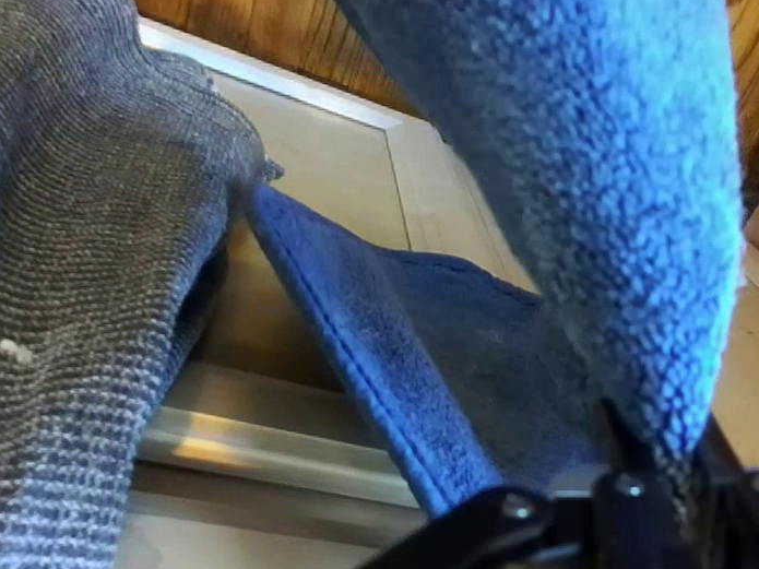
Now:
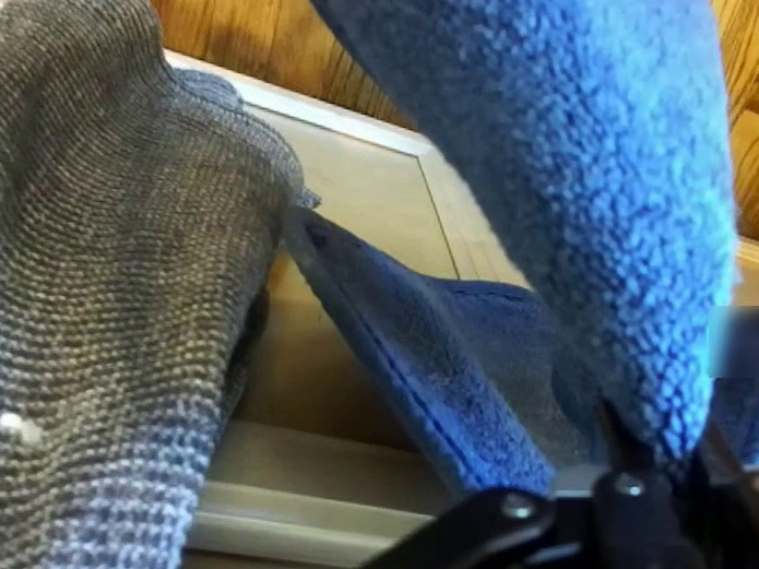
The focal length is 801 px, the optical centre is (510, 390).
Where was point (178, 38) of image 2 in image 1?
[160, 7]
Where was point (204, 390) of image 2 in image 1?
[159, 327]
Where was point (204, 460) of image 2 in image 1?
[157, 380]
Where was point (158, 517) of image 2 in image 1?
[120, 419]
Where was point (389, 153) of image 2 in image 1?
[357, 126]
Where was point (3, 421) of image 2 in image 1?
[3, 345]
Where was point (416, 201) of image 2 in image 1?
[378, 173]
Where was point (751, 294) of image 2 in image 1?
hidden
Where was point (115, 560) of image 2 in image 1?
[86, 447]
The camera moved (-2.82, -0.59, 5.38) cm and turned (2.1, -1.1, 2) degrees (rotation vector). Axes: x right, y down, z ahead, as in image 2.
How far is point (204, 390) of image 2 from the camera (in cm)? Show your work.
In image 1: (159, 327)
Lens distortion: small
With the camera's turn undone = (159, 327) rotated by (-2.1, 1.1, -2) degrees = (176, 369)
Parallax in x = 176 - 204 = -28 px
Pixels from centre = 176 - 510 = -334 px
Depth = (focal length · move right - pixels from centre · move ahead) / parallax = (801 · (-2.82) - (-334) · 5.38) / (-28) = (-2258.82 - (-1796.92)) / (-28) = -461.9 / (-28) = 16.5 cm
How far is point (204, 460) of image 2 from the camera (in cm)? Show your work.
In image 1: (157, 380)
Lens distortion: small
With the camera's turn undone = (157, 380) rotated by (-2.1, 1.1, -2) degrees = (175, 421)
Parallax in y = 421 - 460 = -39 px
Pixels from centre = 421 - 390 = 31 px
Depth = (focal length · move down - pixels from centre · move ahead) / parallax = (801 · (-0.59) - 31 · 5.38) / (-39) = (-472.59 - 166.78) / (-39) = -639.37 / (-39) = 16.4 cm
